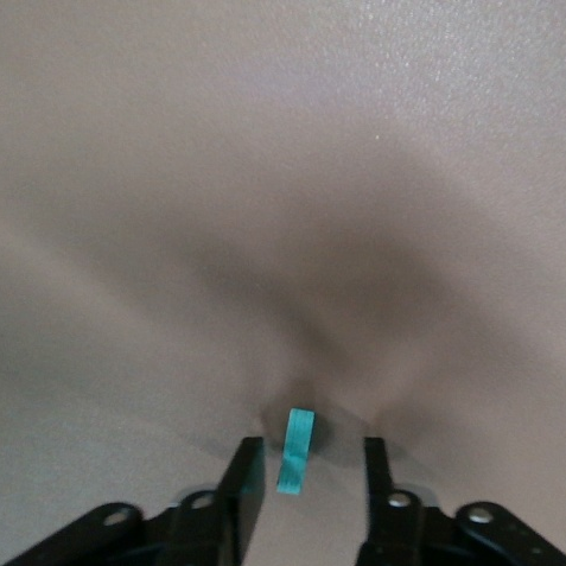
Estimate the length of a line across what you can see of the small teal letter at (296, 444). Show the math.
Actual size ≈ 2.8 cm
Edges: (288, 494), (303, 410)
Size in the image = √((303 - 288)² + (494 - 410)²) = 85 px
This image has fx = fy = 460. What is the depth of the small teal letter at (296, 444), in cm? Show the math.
Distance = focal length × actual size / size in the image = 460 × 2.8 / 85 = 15.2 cm
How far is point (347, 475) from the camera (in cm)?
16.2
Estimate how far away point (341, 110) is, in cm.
12.4
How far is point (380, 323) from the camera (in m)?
0.143
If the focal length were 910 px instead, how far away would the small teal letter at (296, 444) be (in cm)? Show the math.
Distance = focal length × actual size / size in the image = 910 × 2.8 / 85 = 30.0 cm
